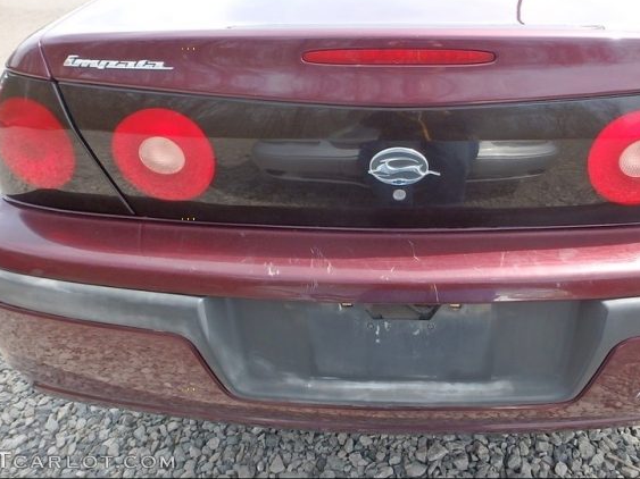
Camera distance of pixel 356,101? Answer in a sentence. It's about 1.57 m away.
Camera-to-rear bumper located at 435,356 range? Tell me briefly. Roughly 1.67 m from the viewpoint.
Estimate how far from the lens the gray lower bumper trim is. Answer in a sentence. The depth is 1.67 m.
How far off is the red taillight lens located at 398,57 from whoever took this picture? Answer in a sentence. The camera is 1.57 m from the red taillight lens located at 398,57.
